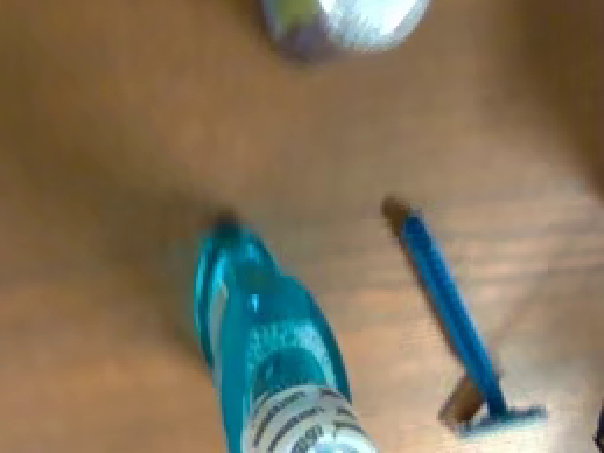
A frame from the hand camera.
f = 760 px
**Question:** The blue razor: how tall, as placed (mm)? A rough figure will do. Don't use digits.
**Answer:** nineteen millimetres

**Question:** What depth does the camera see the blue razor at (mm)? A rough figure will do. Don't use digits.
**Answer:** three hundred fifty-nine millimetres

